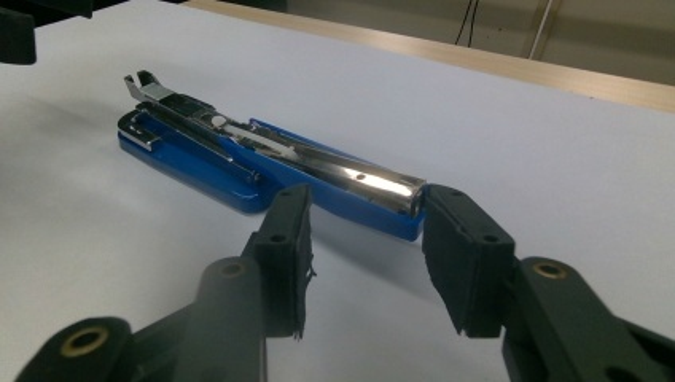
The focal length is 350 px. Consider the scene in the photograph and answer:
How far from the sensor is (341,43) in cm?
35.1

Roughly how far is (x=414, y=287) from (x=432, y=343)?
0.02m

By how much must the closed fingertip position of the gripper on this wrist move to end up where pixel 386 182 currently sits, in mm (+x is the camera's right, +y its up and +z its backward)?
(11, 10, -29)

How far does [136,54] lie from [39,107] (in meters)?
0.11

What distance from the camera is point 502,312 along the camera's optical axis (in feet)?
0.24

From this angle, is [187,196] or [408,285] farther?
[187,196]

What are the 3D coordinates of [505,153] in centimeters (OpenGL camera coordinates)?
(10.4, 2.3, -21.3)

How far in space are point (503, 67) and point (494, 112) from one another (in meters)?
0.13

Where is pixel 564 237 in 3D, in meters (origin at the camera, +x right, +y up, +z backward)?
(0.109, -0.023, -0.165)

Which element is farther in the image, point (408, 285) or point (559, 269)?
point (408, 285)

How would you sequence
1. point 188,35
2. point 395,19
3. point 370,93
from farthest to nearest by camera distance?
point 395,19 → point 188,35 → point 370,93

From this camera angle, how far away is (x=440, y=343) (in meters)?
0.13

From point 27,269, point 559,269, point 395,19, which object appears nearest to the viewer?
point 559,269

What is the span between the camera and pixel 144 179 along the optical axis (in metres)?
0.21

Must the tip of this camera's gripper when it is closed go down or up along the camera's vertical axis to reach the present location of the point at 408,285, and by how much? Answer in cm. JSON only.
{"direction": "down", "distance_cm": 3.5}

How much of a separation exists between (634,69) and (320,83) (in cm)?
131.0

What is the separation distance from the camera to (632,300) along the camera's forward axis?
0.461 ft

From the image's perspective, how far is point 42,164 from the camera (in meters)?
0.22

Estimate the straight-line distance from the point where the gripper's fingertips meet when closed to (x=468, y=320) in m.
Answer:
0.05

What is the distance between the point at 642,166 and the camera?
0.20 metres

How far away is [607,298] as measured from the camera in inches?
5.57

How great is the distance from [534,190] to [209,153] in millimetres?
182

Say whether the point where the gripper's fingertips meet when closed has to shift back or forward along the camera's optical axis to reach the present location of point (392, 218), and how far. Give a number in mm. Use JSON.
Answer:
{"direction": "forward", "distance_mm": 24}

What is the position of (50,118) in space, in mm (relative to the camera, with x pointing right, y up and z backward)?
(-222, 56, -266)

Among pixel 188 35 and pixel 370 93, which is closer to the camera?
pixel 370 93

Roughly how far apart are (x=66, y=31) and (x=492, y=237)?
0.54 meters

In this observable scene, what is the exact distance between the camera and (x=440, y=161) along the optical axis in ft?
0.69
